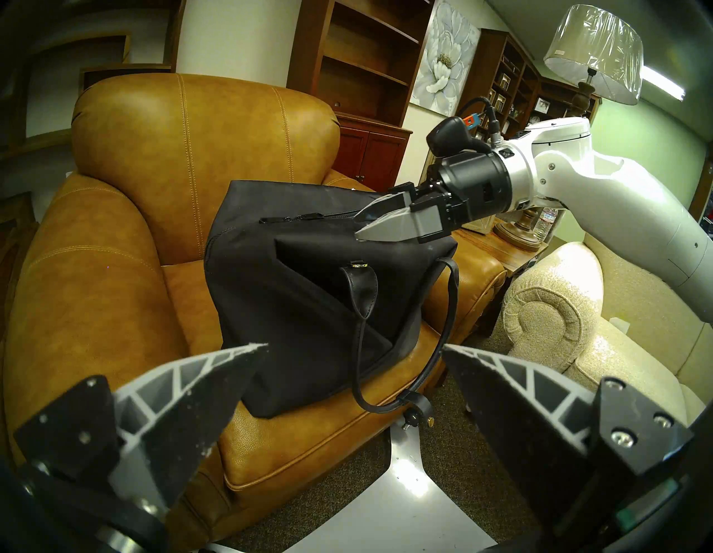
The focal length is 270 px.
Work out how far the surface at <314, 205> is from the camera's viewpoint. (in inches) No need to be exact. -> Its depth is about 16 inches.
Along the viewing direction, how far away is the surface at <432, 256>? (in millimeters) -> I'd say 383 millimeters.
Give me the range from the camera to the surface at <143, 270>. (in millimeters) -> That's 408 millimeters.
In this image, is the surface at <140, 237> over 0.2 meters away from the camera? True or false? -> true
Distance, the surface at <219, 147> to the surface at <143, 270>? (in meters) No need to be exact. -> I'd say 0.41 meters.
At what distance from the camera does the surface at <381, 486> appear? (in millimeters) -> The surface at <381, 486> sits about 691 millimeters away.
